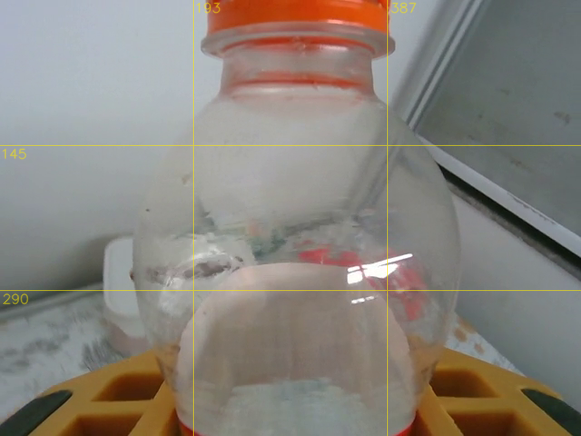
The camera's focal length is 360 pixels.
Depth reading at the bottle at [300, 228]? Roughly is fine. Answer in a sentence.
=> The range from the camera to the bottle at [300, 228] is 2 inches.
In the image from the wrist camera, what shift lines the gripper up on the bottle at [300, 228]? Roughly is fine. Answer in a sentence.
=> The sideways and vertical offset from the gripper's axis to the bottle at [300, 228] is 0 inches right and 2 inches up.
